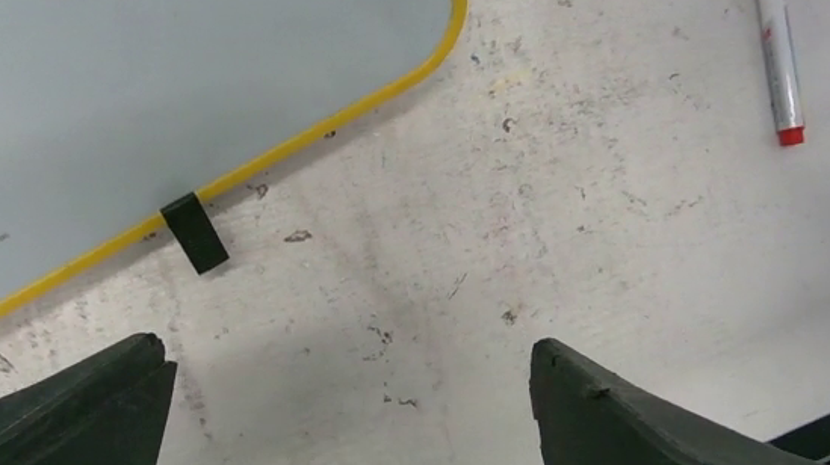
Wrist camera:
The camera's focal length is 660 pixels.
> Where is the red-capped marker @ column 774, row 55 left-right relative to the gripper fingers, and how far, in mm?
195 right
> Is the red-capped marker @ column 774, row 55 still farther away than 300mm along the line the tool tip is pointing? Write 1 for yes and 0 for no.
0
